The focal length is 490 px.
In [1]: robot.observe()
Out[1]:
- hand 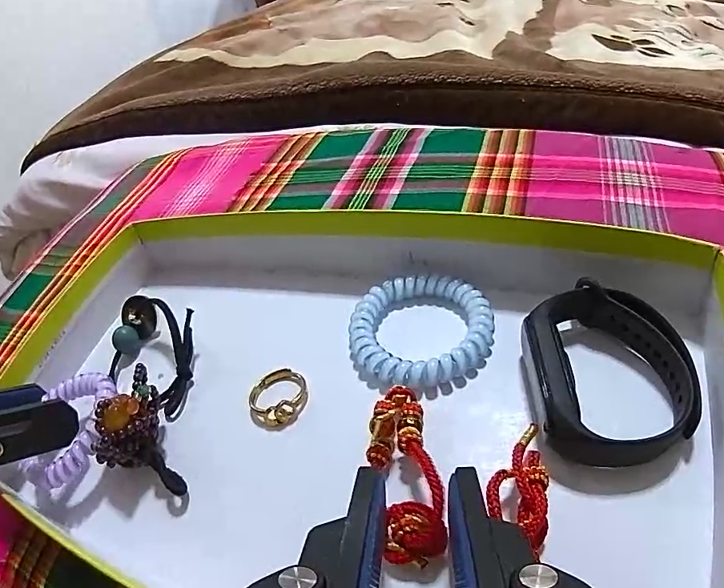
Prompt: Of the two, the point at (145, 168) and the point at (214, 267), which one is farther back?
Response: the point at (145, 168)

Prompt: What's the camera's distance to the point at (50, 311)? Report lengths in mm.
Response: 205 mm

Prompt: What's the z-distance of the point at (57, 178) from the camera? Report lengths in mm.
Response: 578 mm

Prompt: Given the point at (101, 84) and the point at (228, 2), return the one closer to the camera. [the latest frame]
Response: the point at (101, 84)

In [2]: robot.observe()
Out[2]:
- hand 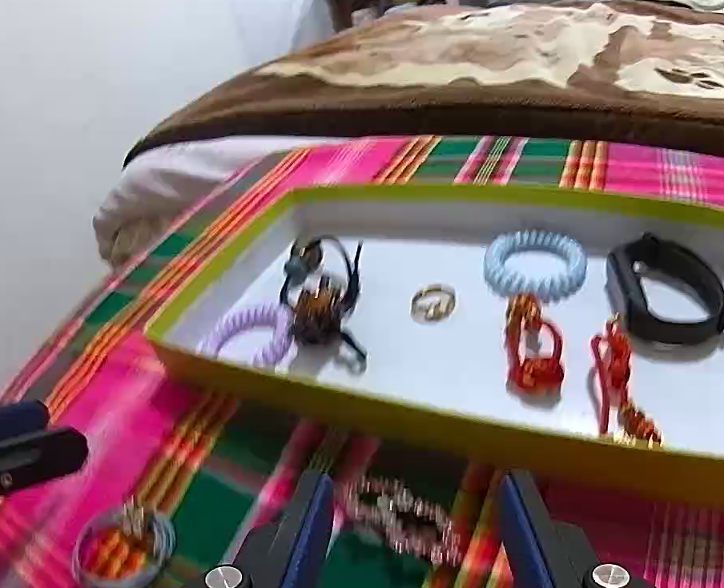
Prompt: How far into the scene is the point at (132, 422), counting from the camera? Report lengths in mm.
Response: 236 mm

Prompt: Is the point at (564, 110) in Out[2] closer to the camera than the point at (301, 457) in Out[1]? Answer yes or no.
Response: no

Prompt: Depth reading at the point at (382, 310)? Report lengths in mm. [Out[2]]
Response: 247 mm

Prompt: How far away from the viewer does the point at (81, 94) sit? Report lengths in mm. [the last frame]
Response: 1283 mm

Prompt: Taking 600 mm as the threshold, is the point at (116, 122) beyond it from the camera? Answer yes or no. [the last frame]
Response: yes

